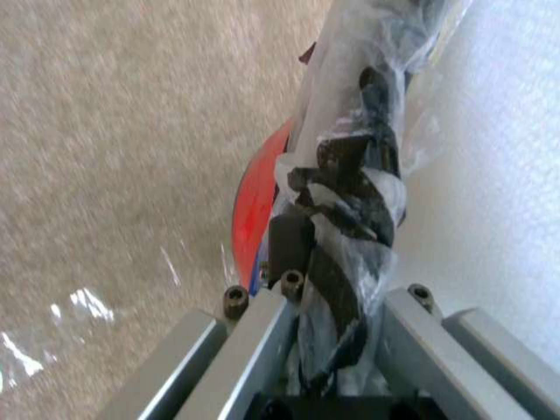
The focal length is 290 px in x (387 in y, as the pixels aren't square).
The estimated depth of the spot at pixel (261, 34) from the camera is 49 cm.
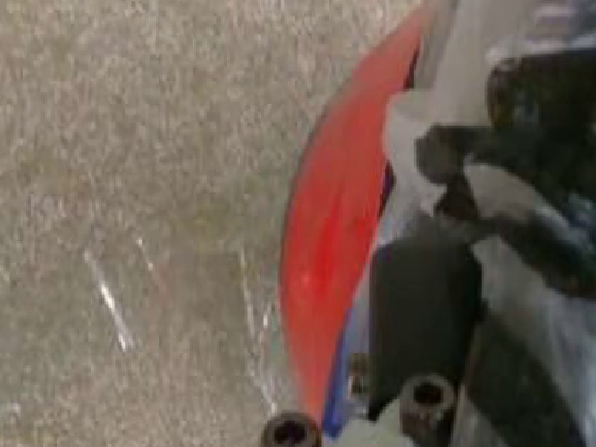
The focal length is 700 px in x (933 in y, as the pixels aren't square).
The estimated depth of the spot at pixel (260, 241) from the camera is 41 cm.
